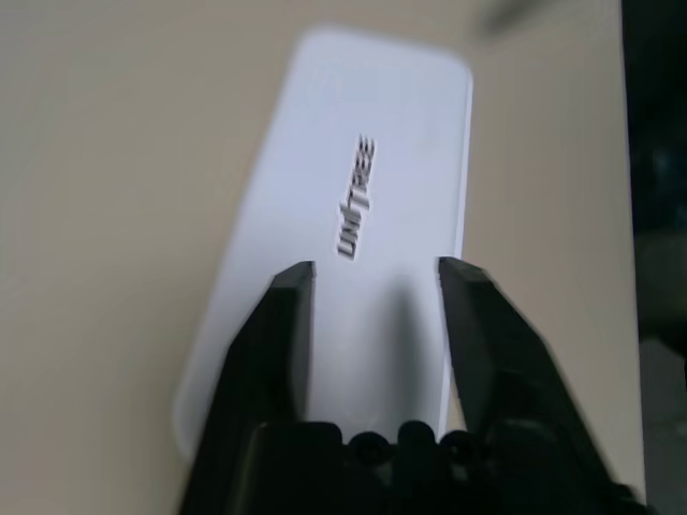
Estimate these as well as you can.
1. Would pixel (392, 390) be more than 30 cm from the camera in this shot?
no
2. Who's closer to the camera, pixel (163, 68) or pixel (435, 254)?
pixel (435, 254)
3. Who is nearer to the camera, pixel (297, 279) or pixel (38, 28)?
pixel (297, 279)
